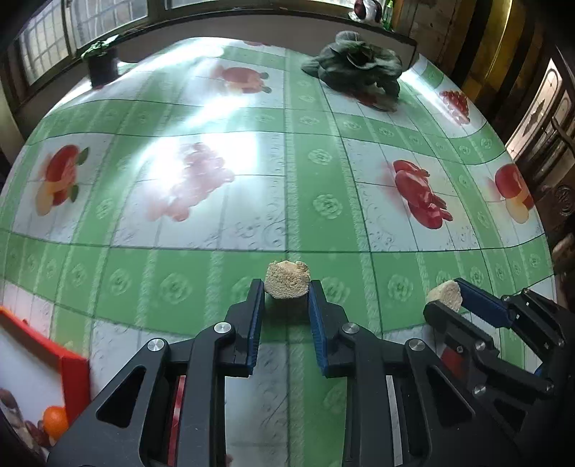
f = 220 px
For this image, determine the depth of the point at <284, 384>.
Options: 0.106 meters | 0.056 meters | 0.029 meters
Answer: 0.106 meters
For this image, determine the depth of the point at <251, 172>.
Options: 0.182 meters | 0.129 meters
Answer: 0.182 meters
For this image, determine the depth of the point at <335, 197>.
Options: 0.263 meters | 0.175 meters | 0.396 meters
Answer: 0.175 meters
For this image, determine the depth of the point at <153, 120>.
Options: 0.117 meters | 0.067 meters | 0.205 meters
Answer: 0.205 meters
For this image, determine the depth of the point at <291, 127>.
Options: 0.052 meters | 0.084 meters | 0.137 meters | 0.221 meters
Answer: 0.221 meters
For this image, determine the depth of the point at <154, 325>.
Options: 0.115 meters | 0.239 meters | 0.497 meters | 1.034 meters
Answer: 0.115 meters
